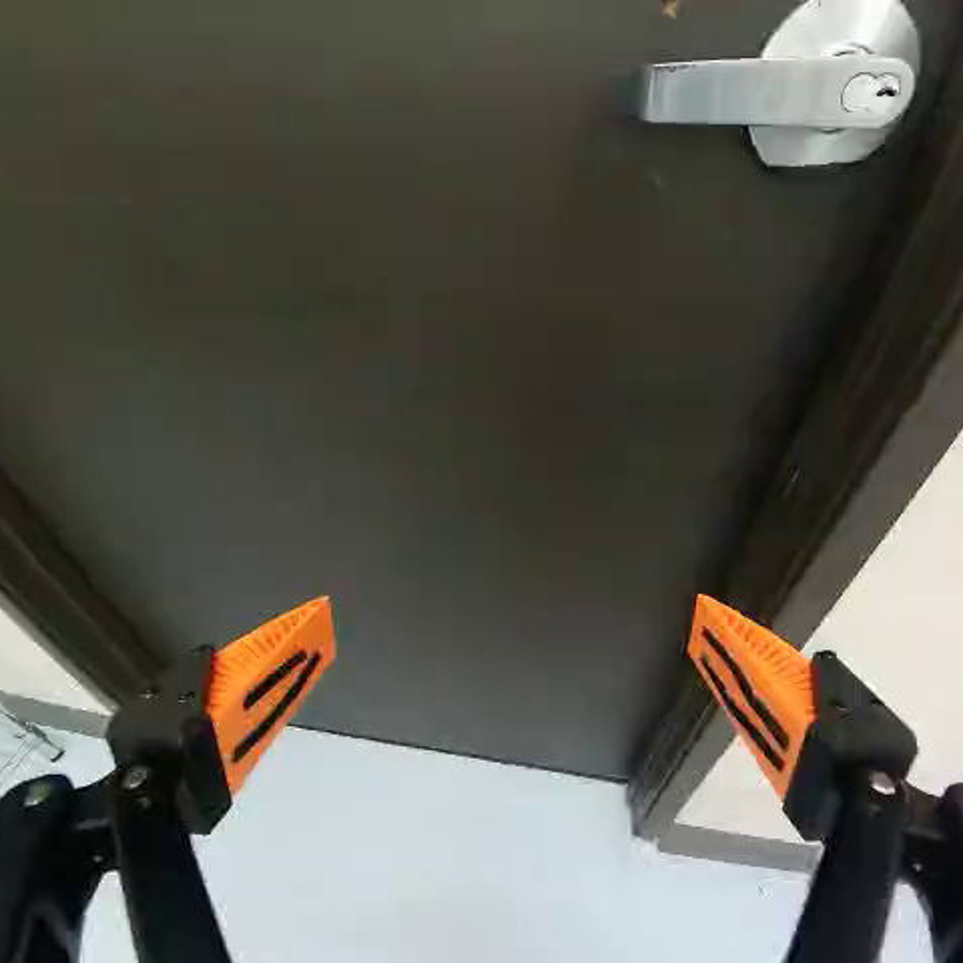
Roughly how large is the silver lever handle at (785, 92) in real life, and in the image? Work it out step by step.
Actual size ≈ 12.9 cm
Opposite edges: (640, 98), (913, 88)
Size in the image = sqrt((913 - 640)^2 + (98 - 88)^2) = 273 px
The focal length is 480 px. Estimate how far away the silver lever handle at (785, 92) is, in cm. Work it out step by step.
Depth = focal length * actual size / size in the image = 480 * 12.9 / 273 = 22.7 cm
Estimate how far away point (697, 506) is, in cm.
42.6
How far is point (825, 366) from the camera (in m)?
0.341
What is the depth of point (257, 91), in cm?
28.7
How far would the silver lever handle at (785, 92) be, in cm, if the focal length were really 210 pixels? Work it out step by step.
Depth = focal length * actual size / size in the image = 210 * 12.9 / 273 = 9.9 cm
